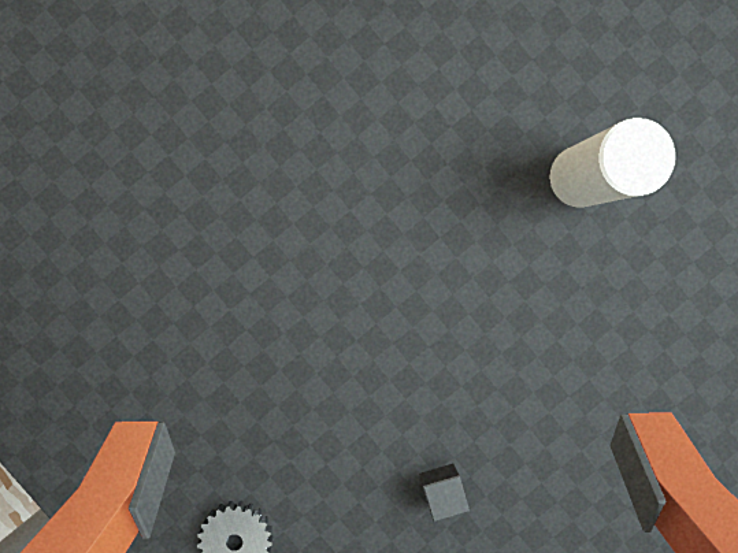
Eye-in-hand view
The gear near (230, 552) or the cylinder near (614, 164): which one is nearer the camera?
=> cylinder
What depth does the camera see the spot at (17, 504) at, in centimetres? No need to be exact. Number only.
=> 122
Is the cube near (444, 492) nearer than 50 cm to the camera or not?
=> yes
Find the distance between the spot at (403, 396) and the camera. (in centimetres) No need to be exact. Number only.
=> 32
